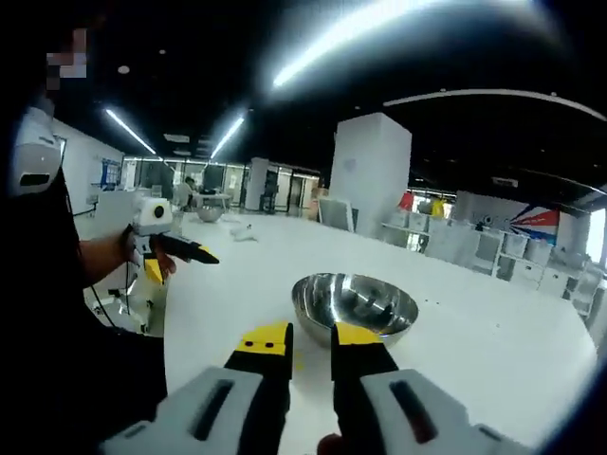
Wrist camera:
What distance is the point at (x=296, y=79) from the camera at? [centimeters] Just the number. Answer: 243
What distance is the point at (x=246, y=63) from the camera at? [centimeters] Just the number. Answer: 197
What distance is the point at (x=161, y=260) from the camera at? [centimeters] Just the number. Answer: 30
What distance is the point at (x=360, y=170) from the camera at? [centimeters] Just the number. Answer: 319
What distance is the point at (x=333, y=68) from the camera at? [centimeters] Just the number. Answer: 209
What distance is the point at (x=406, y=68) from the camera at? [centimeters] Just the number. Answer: 172
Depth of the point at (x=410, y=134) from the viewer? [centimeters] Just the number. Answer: 341
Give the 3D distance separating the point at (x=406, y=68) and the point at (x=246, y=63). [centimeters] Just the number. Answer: 217
